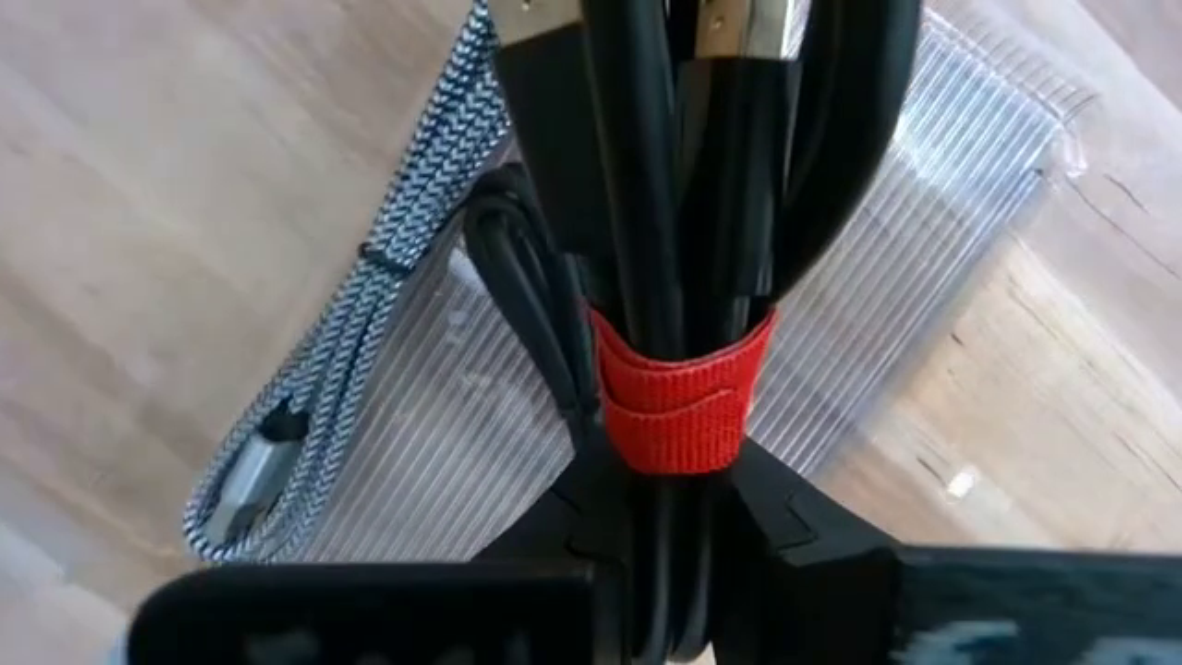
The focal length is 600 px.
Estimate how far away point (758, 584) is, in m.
0.061
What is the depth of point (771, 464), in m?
0.081
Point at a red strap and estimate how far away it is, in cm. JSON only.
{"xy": [675, 403], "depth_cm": 7.0}
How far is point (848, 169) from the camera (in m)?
0.065
